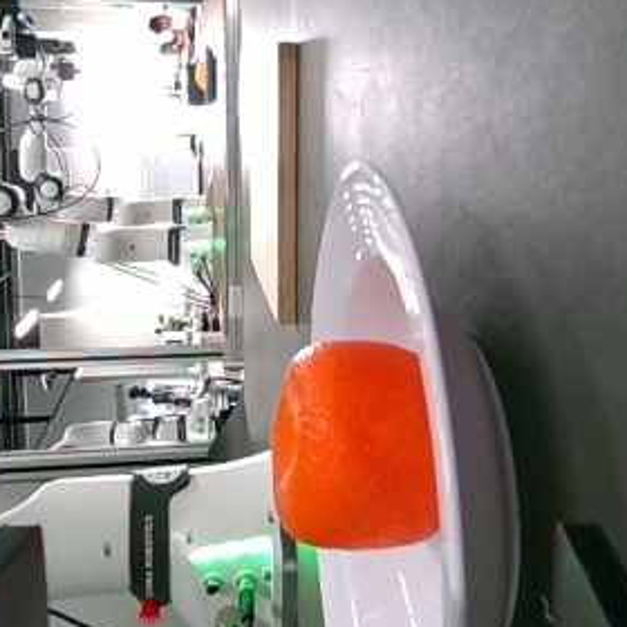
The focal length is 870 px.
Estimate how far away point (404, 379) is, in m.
0.264
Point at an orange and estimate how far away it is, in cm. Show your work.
Location: (357, 482)
Endpoints: (345, 340), (359, 546)
Apparent size = √((359 - 345)² + (546 - 340)²) = 206 px
Physical size ≈ 6.3 cm
Depth = focal length · physical size / apparent size = 870 · 6.3 / 206 = 26.6 cm
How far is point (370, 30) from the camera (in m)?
0.429
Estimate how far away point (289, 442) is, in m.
0.272
